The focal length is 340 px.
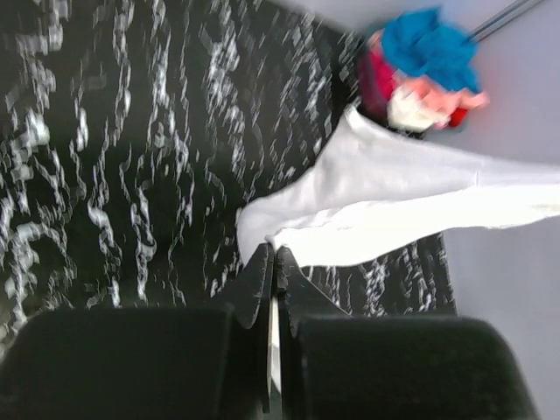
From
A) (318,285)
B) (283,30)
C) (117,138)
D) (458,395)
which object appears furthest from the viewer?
(283,30)

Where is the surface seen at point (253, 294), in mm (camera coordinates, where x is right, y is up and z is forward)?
(-8, -23, 95)

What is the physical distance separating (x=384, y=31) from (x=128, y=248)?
0.694m

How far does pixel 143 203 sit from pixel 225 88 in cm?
26.6

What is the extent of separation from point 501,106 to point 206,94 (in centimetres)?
71.3

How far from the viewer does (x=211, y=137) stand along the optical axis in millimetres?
584

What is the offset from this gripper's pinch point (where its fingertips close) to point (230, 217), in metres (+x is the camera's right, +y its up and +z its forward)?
(-0.083, 0.012, 0.420)

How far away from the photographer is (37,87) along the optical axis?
0.460 meters

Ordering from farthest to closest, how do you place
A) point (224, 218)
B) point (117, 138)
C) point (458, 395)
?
1. point (224, 218)
2. point (117, 138)
3. point (458, 395)

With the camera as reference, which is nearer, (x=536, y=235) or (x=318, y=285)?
(x=318, y=285)

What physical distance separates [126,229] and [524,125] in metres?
0.871

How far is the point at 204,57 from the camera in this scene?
0.615 metres

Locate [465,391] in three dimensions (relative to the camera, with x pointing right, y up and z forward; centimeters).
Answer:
(1.6, -1.6, 3.0)

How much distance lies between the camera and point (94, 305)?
43.7 cm

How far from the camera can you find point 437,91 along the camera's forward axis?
29.39 inches

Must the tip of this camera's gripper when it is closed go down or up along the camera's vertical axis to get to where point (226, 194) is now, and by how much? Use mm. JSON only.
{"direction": "up", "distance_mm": 50}

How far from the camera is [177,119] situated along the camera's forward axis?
1.834 ft

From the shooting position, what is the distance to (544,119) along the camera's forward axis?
0.751 meters

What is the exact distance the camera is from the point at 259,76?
0.673m

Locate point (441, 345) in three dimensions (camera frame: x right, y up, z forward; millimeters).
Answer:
(15, -13, 32)

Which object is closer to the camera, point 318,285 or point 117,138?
point 318,285

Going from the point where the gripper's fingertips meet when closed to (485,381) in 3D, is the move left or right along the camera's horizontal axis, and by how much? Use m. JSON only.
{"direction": "right", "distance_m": 0.020}

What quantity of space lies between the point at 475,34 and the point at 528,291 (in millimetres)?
657

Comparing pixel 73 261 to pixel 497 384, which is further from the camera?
pixel 73 261

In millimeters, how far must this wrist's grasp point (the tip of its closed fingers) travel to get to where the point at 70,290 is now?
393

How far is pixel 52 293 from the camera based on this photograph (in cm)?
41.7

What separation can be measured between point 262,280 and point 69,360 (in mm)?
79
